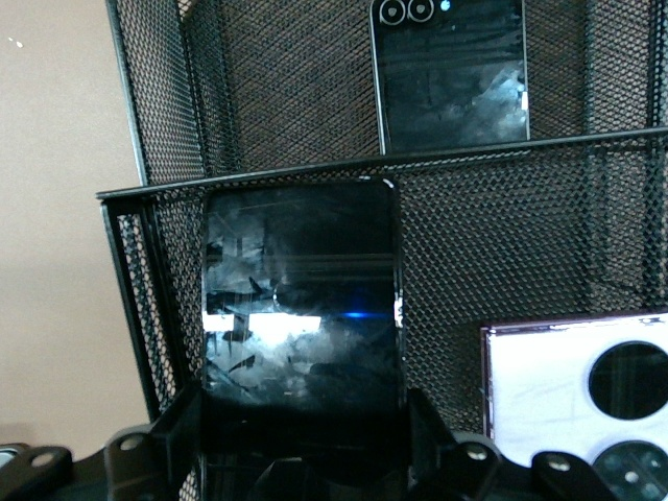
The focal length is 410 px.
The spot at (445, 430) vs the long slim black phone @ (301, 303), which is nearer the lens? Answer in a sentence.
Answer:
Of the spot at (445, 430) and the long slim black phone @ (301, 303), the one in front from the camera's view is the spot at (445, 430).
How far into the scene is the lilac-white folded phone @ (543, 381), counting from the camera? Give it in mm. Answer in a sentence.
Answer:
The lilac-white folded phone @ (543, 381) sits 154 millimeters from the camera.
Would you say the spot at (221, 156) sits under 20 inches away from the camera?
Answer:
Yep
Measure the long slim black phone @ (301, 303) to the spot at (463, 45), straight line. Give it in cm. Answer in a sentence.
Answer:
distance from the long slim black phone @ (301, 303) to the spot at (463, 45) is roughly 14.2 centimeters
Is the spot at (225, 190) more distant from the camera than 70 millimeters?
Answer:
Yep
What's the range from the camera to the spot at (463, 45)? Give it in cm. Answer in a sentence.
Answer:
In this image, the depth of the spot at (463, 45) is roughly 18.7 centimeters.
